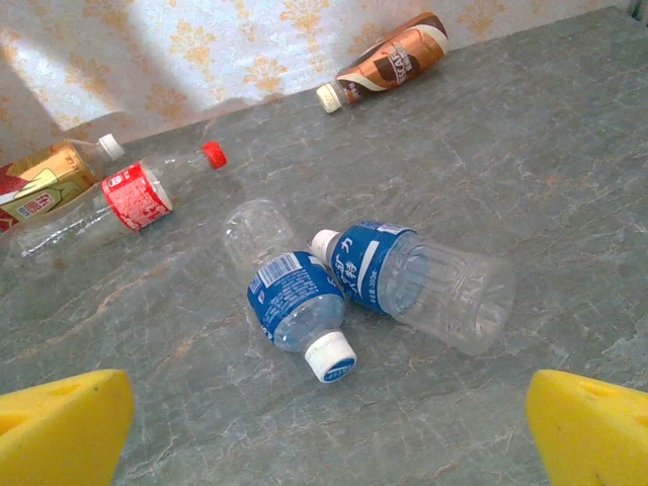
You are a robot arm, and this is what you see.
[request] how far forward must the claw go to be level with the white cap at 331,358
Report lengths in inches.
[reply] 5.1 inches forward.
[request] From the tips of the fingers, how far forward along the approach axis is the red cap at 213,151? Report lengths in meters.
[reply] It's 0.362 meters.
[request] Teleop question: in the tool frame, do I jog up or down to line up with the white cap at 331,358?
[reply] Shift down.
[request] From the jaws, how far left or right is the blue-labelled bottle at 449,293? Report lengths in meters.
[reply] 0.073 meters right or so.
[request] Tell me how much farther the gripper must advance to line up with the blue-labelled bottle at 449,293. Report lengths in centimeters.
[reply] 13.2 centimeters ahead.
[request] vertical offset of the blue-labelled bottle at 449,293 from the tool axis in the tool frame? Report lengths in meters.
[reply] Move 0.061 meters down.
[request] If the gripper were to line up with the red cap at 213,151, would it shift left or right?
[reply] Left for the red cap at 213,151.
